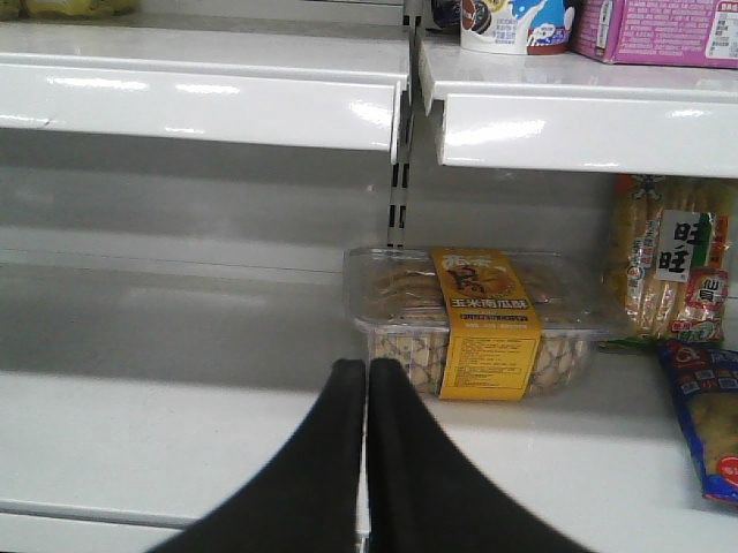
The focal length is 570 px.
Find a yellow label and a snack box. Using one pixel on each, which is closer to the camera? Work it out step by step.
Yellow label: at (496, 325), depth ≈ 45.4 cm
Snack box: at (393, 288), depth ≈ 51.4 cm
Comparison: 45.4 < 51.4
Closer: yellow label
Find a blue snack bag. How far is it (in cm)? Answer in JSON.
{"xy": [700, 371], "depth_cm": 50.9}
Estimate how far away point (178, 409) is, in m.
0.49
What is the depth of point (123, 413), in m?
0.48
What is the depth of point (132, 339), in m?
0.58
